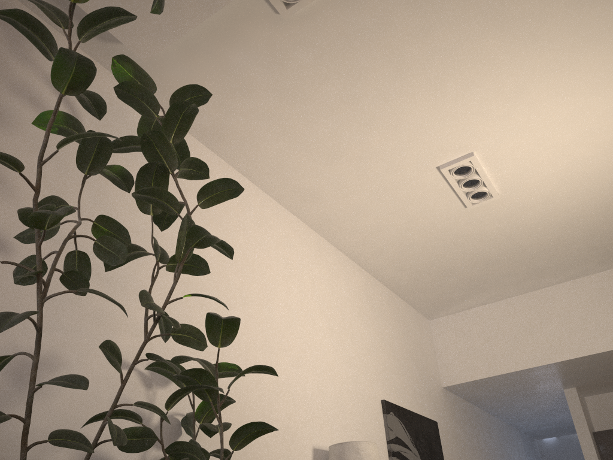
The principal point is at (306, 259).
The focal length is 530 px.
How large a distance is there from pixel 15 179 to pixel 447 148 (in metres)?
2.69

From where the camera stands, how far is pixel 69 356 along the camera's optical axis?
217 cm

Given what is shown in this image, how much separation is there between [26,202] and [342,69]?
1.82 meters

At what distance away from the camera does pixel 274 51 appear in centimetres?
291

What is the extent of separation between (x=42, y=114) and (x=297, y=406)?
7.49ft

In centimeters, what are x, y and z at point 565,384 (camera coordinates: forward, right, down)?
(627, 306, 148)

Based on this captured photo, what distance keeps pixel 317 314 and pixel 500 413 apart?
4.56m

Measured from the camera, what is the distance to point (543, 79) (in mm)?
3203

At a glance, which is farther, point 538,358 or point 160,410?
point 538,358

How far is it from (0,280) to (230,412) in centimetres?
137

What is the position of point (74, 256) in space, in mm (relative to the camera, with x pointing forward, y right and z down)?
(1775, -777, -10)

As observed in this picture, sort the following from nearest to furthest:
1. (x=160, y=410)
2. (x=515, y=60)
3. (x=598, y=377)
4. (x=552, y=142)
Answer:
(x=160, y=410)
(x=515, y=60)
(x=552, y=142)
(x=598, y=377)

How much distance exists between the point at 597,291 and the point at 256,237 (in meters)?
3.85

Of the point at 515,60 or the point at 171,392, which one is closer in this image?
the point at 171,392

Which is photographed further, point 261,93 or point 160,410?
point 261,93

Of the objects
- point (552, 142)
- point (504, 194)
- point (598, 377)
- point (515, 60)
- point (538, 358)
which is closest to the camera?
point (515, 60)

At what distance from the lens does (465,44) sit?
2948mm

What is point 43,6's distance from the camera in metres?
1.60

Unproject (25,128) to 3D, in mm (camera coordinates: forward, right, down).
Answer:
(2356, -1249, -581)

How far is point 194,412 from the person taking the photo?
243cm

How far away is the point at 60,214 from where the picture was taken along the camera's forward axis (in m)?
1.28

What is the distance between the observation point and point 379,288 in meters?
5.37

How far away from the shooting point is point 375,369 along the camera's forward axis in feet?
15.2
